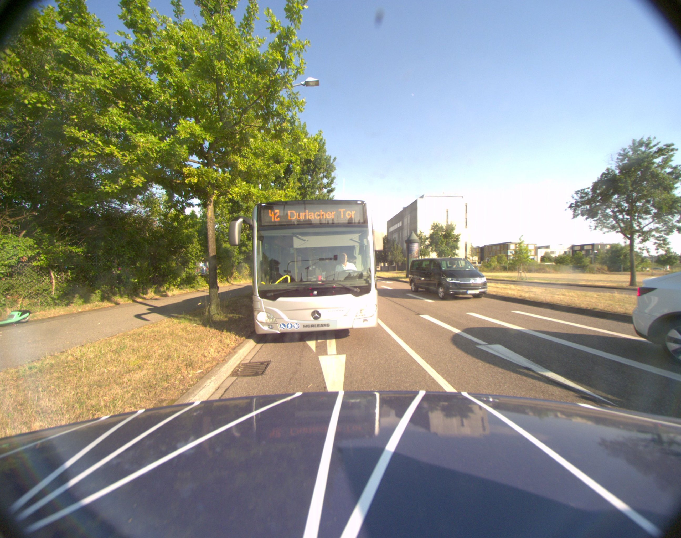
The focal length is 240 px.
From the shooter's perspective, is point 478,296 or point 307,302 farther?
point 478,296

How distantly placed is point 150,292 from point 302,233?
1035 centimetres

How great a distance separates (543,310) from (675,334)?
529cm

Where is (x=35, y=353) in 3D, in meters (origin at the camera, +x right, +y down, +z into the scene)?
(-5.59, 1.50, 4.36)

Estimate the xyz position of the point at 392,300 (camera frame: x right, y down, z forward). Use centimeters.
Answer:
(249, 139, 1166)

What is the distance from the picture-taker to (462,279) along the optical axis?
33.4 ft

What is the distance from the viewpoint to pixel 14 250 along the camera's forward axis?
247 inches

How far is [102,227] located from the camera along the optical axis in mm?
9171

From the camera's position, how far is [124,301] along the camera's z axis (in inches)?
373

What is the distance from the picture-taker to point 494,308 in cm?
889

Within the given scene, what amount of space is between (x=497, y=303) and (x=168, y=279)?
50.8ft

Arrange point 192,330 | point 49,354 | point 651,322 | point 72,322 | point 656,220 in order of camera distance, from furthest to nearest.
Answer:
1. point 656,220
2. point 72,322
3. point 192,330
4. point 49,354
5. point 651,322

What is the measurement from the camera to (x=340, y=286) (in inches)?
190

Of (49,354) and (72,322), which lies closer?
(49,354)

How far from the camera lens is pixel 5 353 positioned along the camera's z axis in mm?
4301

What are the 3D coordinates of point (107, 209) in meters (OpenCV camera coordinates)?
(-7.23, -1.91, 7.39)

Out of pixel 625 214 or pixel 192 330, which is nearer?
pixel 192 330

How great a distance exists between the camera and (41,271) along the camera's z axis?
22.3 feet

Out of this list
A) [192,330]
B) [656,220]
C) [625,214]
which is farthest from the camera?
[625,214]

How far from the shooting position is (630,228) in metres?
17.9

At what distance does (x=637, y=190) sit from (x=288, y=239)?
88.6 feet

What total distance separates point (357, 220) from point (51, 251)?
8854 millimetres

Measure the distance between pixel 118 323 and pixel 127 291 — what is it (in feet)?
13.3
